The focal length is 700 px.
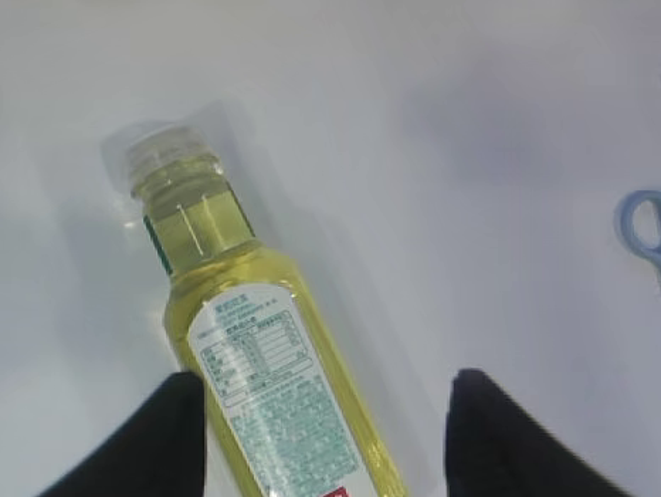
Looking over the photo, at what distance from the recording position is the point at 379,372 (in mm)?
332

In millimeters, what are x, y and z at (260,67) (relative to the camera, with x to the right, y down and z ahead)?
(-35, -90, 347)

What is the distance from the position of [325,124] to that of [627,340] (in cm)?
18.1

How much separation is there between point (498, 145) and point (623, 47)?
0.282ft

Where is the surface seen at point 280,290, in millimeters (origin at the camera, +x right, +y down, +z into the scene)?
(-20, 16, 274)

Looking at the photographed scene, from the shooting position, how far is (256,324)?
0.883ft

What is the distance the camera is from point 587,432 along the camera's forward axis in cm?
33.8

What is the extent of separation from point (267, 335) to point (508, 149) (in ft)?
0.539

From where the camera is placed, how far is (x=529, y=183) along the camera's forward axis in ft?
1.155

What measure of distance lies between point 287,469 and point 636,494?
0.179m

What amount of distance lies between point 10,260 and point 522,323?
0.244 meters

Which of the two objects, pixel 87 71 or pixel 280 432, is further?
pixel 87 71

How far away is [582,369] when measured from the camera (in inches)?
13.47

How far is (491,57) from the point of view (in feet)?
1.178

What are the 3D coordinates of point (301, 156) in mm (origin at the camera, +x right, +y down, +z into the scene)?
(-14, -45, 343)

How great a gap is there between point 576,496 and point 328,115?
28.3 cm

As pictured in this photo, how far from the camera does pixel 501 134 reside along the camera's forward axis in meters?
0.354

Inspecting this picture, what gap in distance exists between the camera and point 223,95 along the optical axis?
343 mm

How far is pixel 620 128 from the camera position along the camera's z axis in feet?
1.182

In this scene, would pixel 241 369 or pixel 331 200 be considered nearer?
pixel 241 369

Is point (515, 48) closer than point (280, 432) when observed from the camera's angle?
No
